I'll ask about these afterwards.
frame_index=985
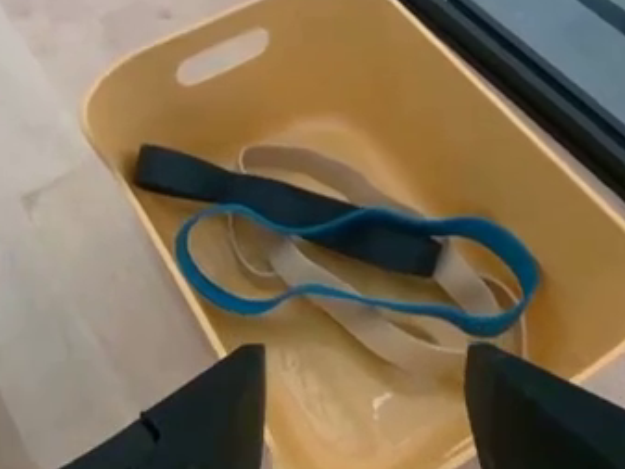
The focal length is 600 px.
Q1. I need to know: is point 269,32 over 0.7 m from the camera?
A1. no

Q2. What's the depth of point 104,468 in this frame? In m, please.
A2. roughly 0.06 m

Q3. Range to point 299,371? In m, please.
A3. roughly 0.26 m

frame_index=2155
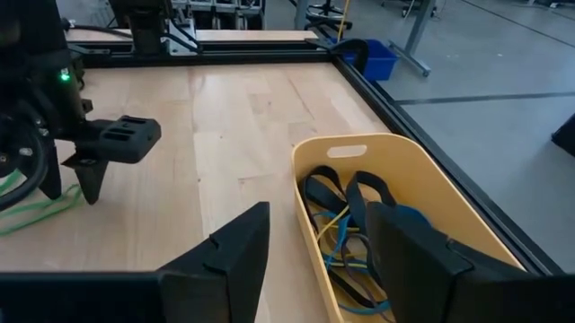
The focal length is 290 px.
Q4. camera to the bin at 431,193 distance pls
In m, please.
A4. roughly 0.29 m

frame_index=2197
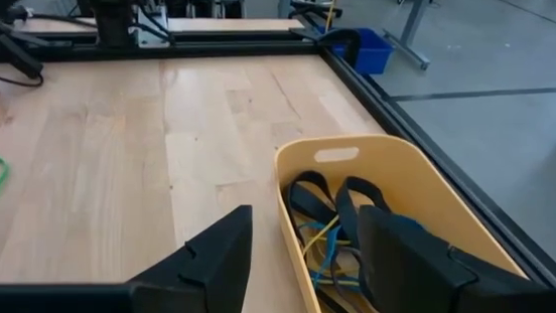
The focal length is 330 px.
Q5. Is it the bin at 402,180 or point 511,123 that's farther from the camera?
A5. point 511,123

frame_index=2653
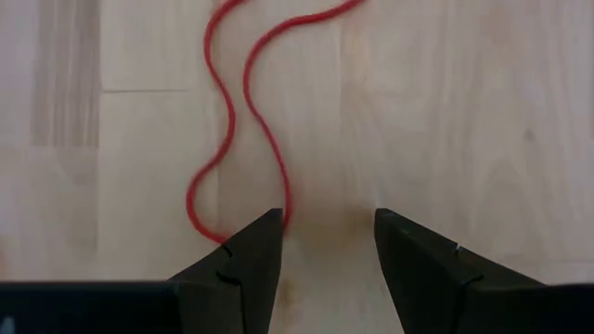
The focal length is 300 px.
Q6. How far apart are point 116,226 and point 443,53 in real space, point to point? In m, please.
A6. roughly 0.14 m

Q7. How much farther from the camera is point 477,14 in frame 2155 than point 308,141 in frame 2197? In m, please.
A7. 4.19 m

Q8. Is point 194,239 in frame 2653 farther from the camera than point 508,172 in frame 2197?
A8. no

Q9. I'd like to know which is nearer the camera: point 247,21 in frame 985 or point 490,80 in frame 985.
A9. point 247,21 in frame 985

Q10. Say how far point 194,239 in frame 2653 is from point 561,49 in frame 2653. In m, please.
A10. roughly 0.15 m

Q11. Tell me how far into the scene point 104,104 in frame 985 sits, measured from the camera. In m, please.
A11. roughly 0.25 m

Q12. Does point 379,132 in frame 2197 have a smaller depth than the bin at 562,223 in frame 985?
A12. no

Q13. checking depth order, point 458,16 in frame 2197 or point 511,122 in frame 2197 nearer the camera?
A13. point 511,122 in frame 2197

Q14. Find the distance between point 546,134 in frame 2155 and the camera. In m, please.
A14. roughly 2.15 m

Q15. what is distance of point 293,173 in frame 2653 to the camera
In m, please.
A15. roughly 0.11 m

